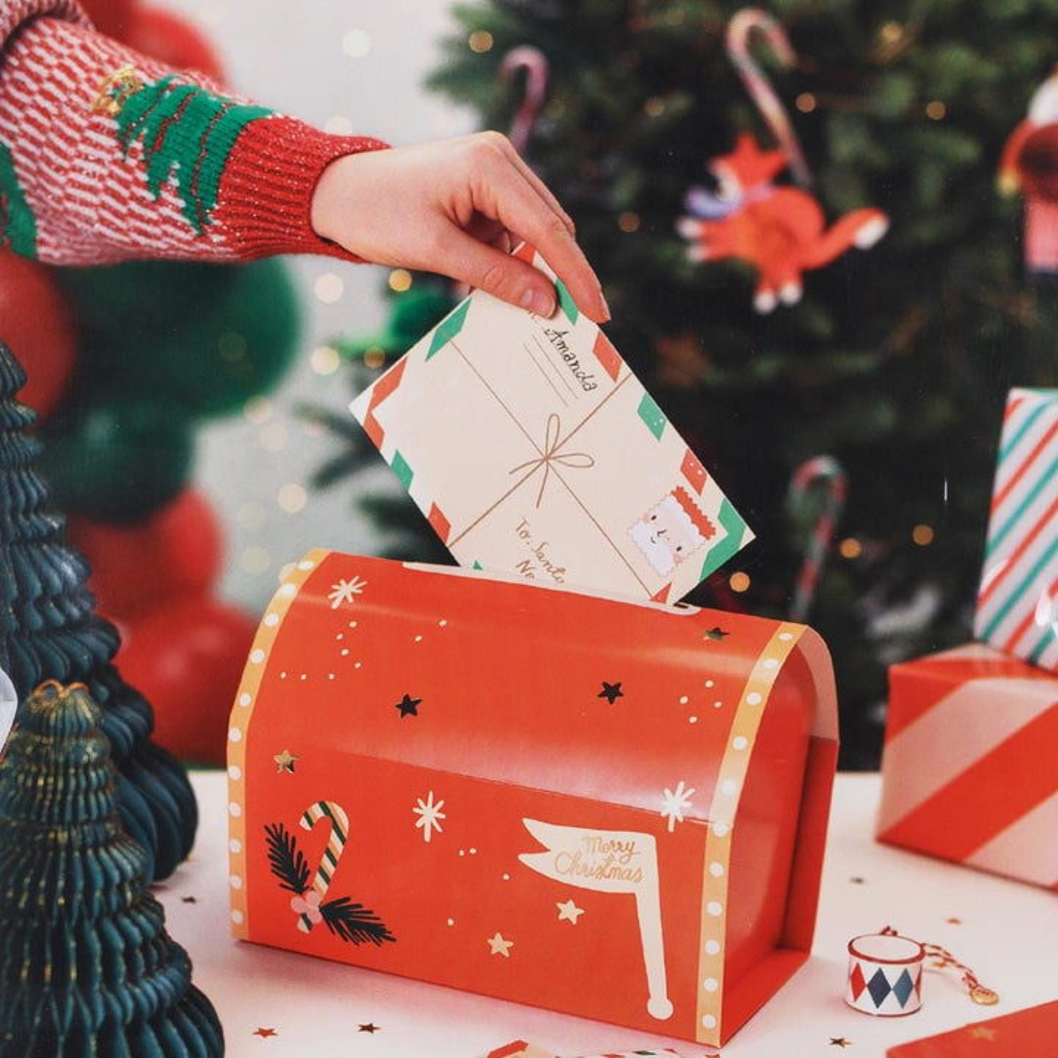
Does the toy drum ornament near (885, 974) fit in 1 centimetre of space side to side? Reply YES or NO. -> NO
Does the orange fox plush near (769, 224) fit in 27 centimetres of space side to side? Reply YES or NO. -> YES
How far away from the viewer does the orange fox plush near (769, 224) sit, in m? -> 1.371 metres
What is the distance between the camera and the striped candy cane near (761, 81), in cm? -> 133.2 centimetres
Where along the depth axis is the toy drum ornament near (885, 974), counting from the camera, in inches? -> 33.2 inches
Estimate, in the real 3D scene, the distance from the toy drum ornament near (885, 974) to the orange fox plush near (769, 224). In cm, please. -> 63.6 centimetres
